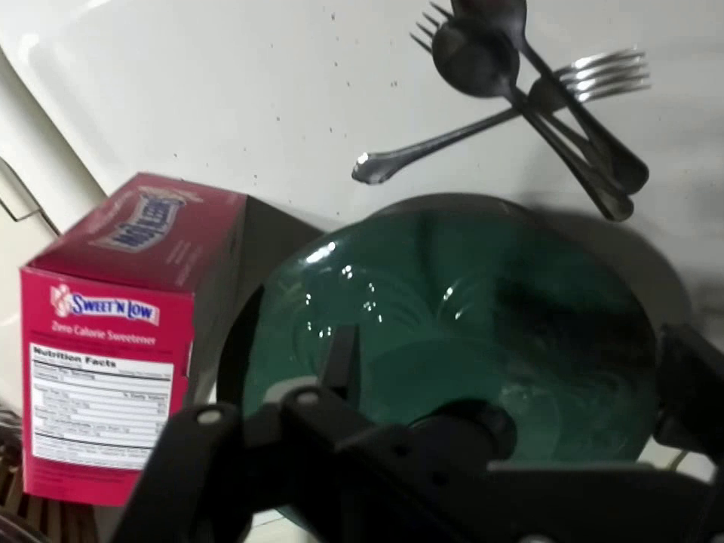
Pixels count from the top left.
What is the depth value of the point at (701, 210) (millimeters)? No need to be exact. 358
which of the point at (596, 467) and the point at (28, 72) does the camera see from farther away point at (28, 72)
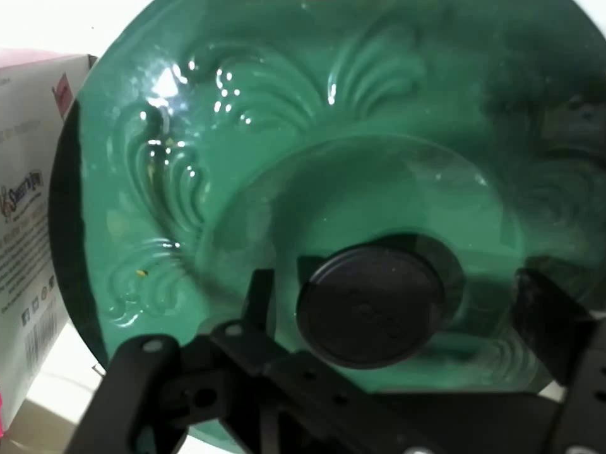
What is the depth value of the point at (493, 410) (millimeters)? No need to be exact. 90
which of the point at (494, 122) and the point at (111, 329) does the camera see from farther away point at (111, 329)
